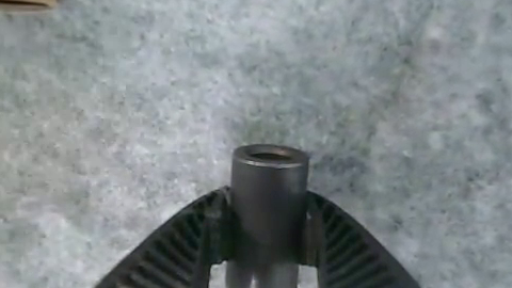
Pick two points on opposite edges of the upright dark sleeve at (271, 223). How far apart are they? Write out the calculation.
Physical size ≈ 1.6 cm
Edge pixels: (238, 222), (305, 225)
Size in pixels = √((305 - 238)² + (225 - 222)²) = 67 px
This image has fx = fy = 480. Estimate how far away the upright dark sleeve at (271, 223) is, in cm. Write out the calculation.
Distance = focal length × physical size / size in pixels = 480 × 1.6 / 67 = 11.5 cm
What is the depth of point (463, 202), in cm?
13.1
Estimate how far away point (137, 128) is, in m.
0.131
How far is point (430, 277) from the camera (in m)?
0.135
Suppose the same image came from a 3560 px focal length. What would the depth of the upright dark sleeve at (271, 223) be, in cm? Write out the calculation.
Distance = focal length × physical size / size in pixels = 3560 × 1.6 / 67 = 85.0 cm
